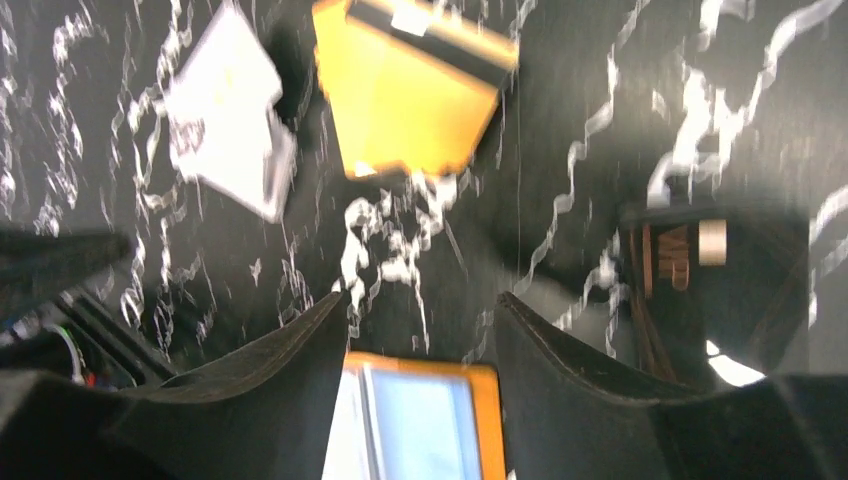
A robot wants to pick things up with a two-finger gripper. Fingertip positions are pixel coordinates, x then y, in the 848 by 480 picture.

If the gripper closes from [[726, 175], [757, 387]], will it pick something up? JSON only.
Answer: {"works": true}

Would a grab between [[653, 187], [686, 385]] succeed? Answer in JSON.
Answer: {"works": true}

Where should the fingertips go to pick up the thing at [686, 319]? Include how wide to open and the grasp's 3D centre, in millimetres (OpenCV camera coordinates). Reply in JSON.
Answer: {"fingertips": [[690, 176], [731, 389]], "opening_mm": 90, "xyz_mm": [115, 16, 173]}

